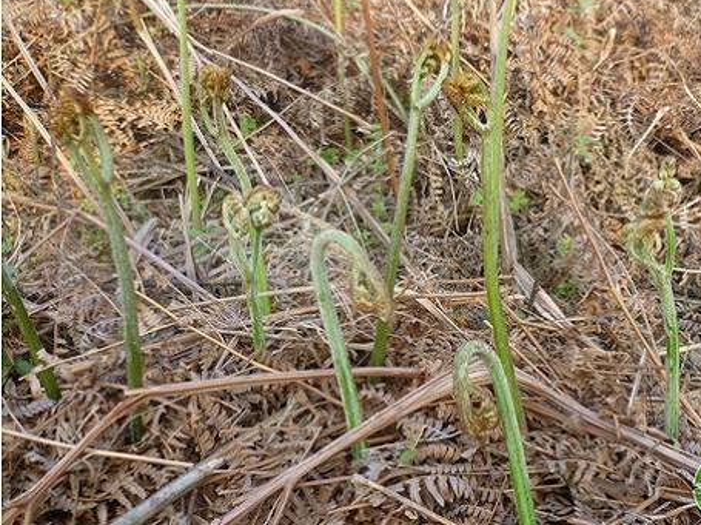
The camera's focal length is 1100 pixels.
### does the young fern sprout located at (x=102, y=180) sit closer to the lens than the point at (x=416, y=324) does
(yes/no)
Yes

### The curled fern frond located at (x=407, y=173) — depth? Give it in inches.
32.1

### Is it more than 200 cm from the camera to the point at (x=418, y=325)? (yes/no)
No

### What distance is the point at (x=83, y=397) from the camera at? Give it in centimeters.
83.8

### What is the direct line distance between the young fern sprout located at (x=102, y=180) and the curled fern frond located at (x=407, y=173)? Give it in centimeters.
21.7

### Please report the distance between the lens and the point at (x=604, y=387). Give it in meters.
0.897

